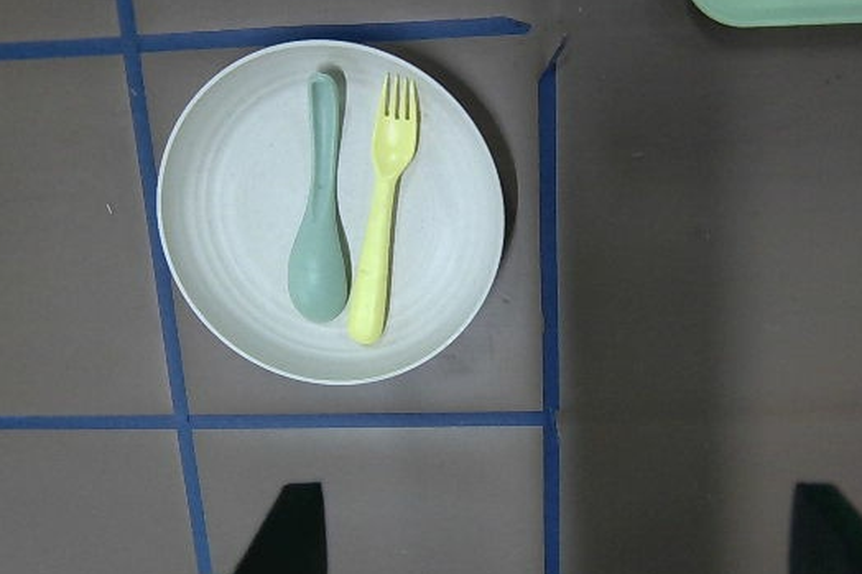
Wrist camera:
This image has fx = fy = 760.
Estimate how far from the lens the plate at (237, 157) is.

Close to 453 mm.

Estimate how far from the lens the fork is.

Close to 436 mm.

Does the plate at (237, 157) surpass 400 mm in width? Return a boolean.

False

